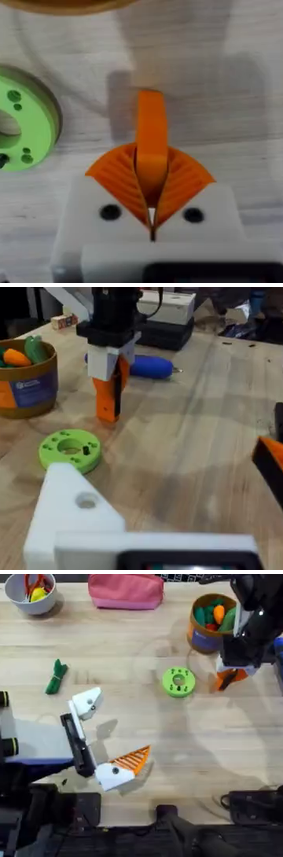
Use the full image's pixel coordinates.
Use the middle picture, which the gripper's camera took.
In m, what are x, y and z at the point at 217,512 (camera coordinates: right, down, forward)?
(0.094, 0.104, 0.360)

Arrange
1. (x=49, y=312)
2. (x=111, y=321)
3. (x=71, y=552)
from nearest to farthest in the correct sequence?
(x=71, y=552), (x=111, y=321), (x=49, y=312)

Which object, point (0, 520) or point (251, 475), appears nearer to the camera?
point (0, 520)

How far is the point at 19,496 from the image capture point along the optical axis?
13.95 inches

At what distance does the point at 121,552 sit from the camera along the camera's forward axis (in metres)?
0.104

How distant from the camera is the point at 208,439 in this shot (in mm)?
480

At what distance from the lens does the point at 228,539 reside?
0.379ft

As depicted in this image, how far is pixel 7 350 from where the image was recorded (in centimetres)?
52.0

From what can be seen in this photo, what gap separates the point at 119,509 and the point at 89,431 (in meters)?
0.170

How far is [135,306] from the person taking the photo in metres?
0.388

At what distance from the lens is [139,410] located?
541 mm

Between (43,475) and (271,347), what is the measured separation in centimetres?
76.5

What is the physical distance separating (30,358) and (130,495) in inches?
12.35

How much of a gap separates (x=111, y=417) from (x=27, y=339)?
0.707 ft

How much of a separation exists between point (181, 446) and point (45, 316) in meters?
2.604

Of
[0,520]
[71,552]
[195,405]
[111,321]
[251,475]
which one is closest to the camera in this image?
[71,552]

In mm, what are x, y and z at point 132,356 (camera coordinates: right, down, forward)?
(-15, -114, 454)

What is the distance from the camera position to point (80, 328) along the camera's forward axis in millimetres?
377

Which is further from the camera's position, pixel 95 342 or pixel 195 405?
pixel 195 405

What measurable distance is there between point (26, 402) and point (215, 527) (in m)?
0.347

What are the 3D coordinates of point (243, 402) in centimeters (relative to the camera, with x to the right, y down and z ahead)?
(20.4, -5.3, 59.3)

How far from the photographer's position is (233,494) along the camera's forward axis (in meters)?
0.387

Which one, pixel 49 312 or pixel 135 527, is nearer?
pixel 135 527
